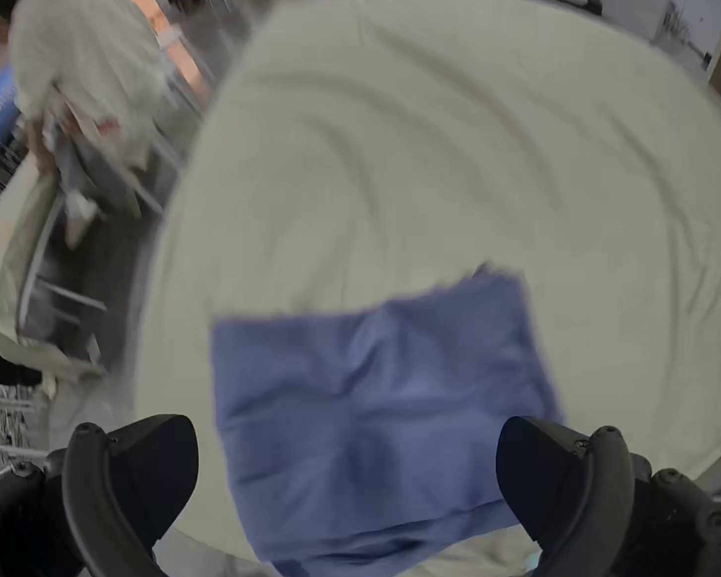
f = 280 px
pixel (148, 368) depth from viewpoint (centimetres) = 24
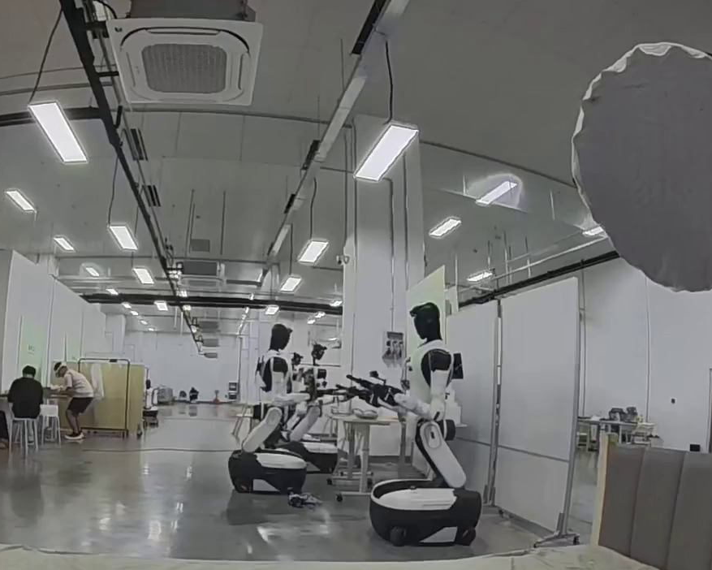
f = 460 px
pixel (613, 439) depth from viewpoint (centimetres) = 136
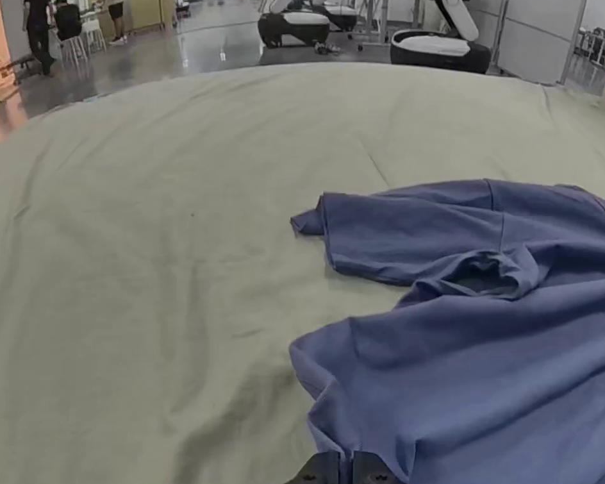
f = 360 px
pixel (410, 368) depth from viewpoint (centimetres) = 19
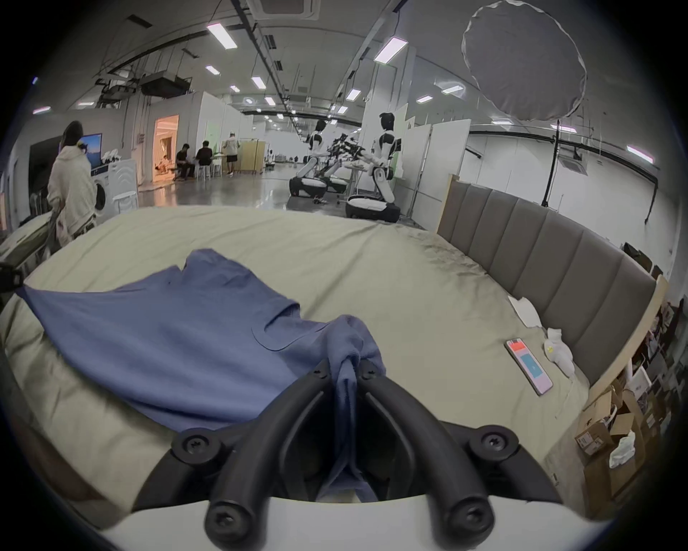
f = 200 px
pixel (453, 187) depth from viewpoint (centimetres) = 97
